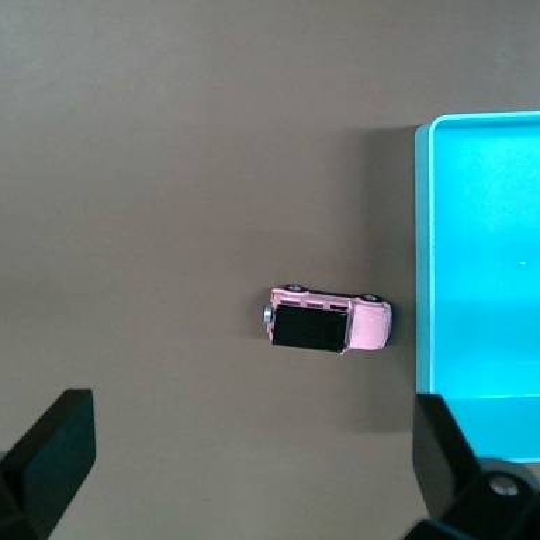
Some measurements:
How far is the fingertip position from the pink jeep toy located at (301, 318)?

About 0.369 m

